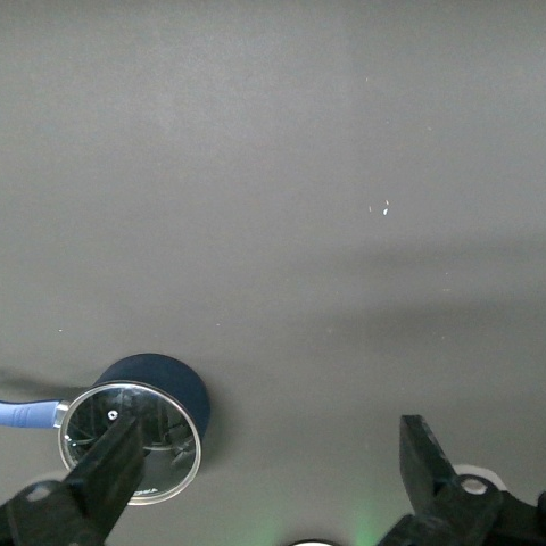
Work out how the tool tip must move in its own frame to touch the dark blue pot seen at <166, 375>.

Left by 15.9 centimeters / down by 9.5 centimeters / forward by 38.2 centimeters

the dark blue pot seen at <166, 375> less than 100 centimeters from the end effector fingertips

Yes

